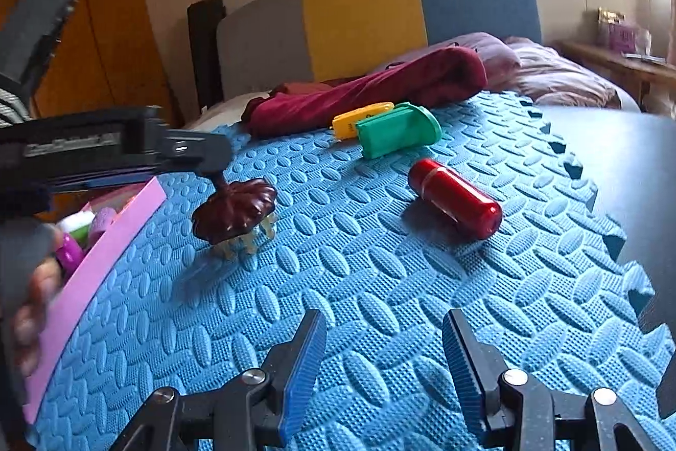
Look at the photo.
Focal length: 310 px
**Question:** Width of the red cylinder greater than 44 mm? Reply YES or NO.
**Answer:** NO

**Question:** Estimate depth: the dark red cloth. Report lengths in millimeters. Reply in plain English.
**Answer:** 328 mm or so.

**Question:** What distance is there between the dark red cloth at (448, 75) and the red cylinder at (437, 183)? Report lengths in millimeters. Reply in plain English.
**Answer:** Estimated: 214 mm.

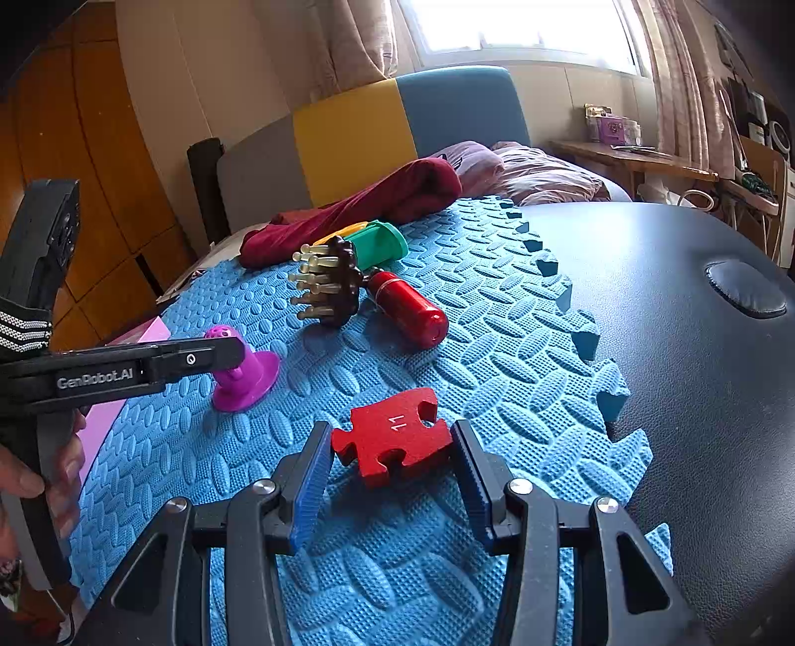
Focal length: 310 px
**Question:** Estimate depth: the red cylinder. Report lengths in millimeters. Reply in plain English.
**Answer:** 169 mm or so.

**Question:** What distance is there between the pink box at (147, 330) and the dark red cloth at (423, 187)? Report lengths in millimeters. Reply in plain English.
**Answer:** Estimated: 370 mm.

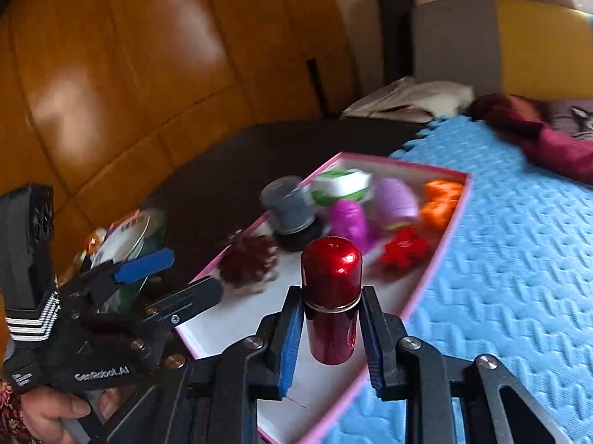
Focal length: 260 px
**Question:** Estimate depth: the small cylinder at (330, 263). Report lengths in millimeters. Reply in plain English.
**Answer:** 100 mm or so.

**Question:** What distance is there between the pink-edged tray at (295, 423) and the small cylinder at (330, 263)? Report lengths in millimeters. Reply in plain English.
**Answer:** Estimated: 132 mm.

